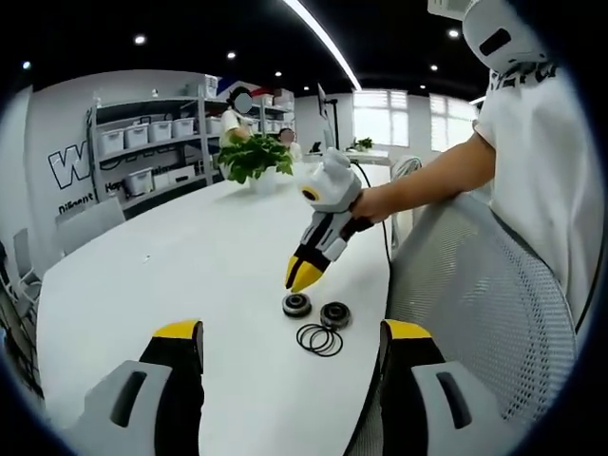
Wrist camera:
**What's the camera depth reading for pixel [281, 291] (inches)?**
13.3 in

**which one closer to camera, pixel [195, 304] or pixel [407, 100]?**
pixel [195, 304]

**How far off is pixel [257, 169] from whoever took this picture (inches)?**
34.7 in

**Tell me the distance between pixel [407, 100] and pixel [195, 304]. I need it in inches.**
252.4 in

**Tell me how far into the scene pixel [341, 226] sits, measured from the camera. I need it in inches.**
10.5 in

**Find the distance between pixel [244, 180] and the camera. I need it in inches.**
36.2 in

**I want to know how far pixel [265, 304] is from the camera. I need it in inches.**
12.2 in

**Let me check the distance from pixel [341, 226] to pixel [281, 291]. I need it in inches.**
6.3 in

